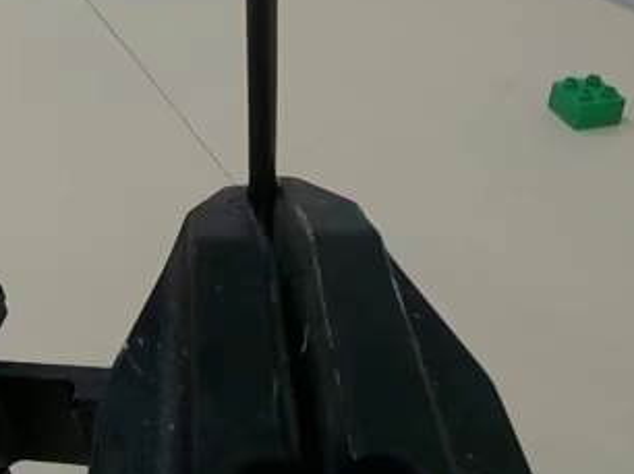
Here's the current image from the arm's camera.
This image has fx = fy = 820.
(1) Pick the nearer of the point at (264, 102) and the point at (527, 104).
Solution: The point at (264, 102)
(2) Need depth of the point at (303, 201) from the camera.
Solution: 85 millimetres
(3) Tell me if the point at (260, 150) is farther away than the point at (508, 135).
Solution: No
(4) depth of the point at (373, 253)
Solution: 78 millimetres
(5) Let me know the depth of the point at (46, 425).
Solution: 167 millimetres
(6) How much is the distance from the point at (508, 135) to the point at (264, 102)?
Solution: 453 millimetres
